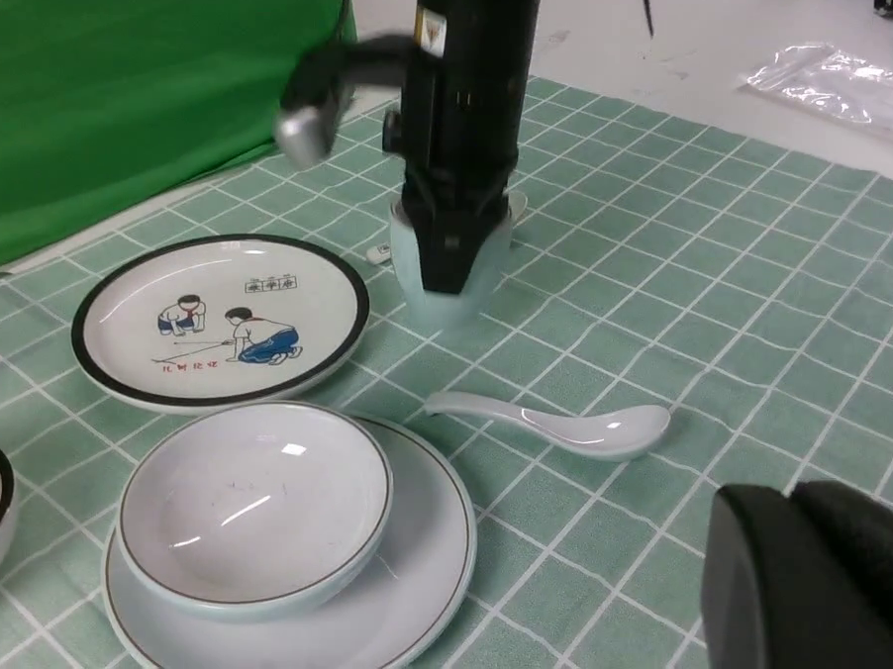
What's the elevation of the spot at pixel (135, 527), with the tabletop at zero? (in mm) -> 46 mm
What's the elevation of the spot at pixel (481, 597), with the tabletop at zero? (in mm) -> 0 mm
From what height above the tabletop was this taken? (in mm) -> 370 mm
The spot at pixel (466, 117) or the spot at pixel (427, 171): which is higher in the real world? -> The spot at pixel (466, 117)
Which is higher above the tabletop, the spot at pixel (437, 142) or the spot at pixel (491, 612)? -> The spot at pixel (437, 142)
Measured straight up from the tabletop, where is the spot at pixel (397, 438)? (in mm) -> 18 mm
